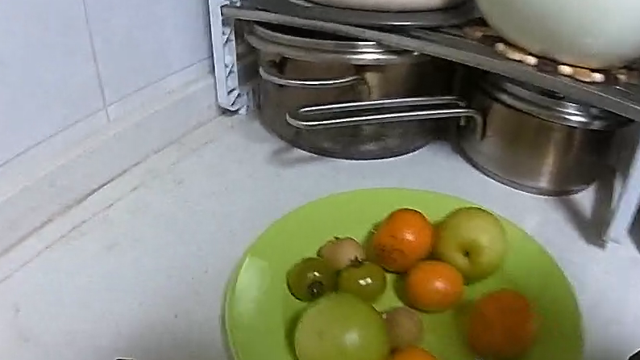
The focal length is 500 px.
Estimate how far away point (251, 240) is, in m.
0.369
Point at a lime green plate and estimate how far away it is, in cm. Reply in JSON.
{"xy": [553, 303], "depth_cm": 29.0}
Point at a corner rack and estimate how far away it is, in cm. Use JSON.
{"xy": [438, 36], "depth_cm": 35.0}
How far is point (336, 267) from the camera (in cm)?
31.4
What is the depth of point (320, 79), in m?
0.392
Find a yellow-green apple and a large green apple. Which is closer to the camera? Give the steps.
Yellow-green apple: at (471, 242), depth ~ 29.8 cm
Large green apple: at (342, 339), depth ~ 24.1 cm
Comparison: 24.1 < 29.8
Closer: large green apple
